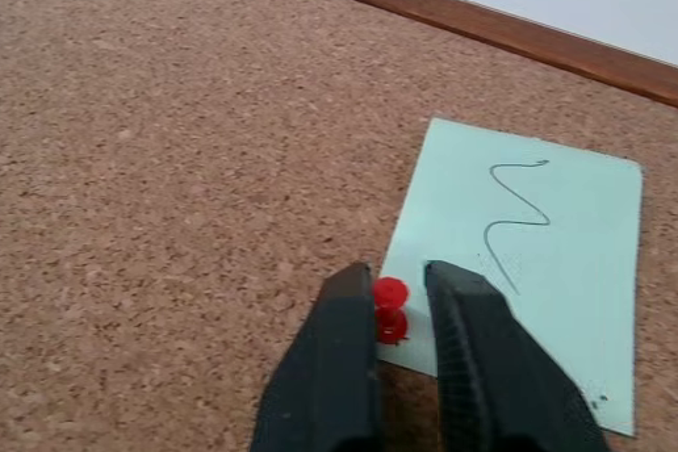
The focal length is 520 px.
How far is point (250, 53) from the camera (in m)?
0.16
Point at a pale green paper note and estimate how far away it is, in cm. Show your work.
Position in the image: (565, 277)
Edges: (390, 243), (634, 298)
Size in the image = √((634 − 390)² + (298 − 243)²) = 250 px
Real size ≈ 5.2 cm
Depth = focal length × real size / size in the image = 520 × 5.2 / 250 = 10.8 cm
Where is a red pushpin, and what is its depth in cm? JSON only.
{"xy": [389, 291], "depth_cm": 9.3}
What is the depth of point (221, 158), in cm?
12.9
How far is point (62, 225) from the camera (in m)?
0.12
